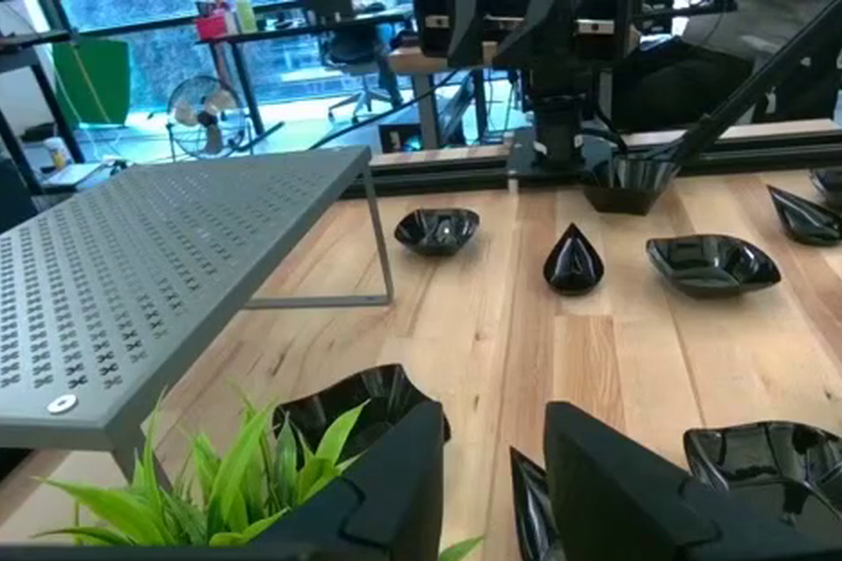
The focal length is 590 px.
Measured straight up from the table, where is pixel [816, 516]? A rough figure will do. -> Measured up from the table, pixel [816, 516] is at 0.03 m.
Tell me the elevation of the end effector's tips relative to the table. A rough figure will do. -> The fingertips are 0.18 m off the table.
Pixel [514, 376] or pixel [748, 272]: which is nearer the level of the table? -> The one that's lower is pixel [514, 376].
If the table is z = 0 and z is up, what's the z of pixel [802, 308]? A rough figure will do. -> Pixel [802, 308] is 0.00 m above the table.
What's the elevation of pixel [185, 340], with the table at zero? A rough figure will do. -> Pixel [185, 340] is 0.13 m above the table.
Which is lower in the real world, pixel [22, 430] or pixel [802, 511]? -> The one that's lower is pixel [802, 511].
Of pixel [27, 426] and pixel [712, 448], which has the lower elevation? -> Of pixel [27, 426] and pixel [712, 448], pixel [712, 448] is lower.
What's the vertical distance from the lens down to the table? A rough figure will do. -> The lens's height over the table is 0.25 m.
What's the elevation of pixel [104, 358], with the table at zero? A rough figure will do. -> Measured up from the table, pixel [104, 358] is at 0.13 m.
